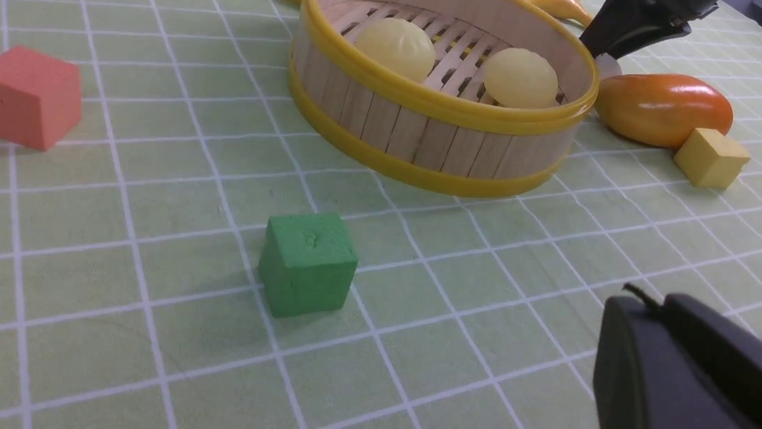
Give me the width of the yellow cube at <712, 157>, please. 4.7 centimetres.
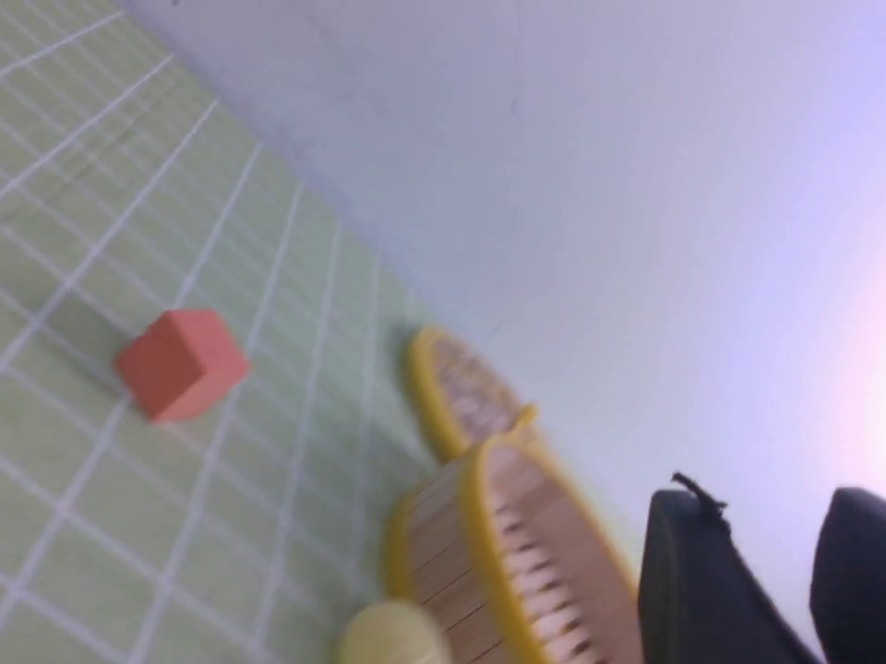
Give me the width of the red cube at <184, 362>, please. 5.0 centimetres.
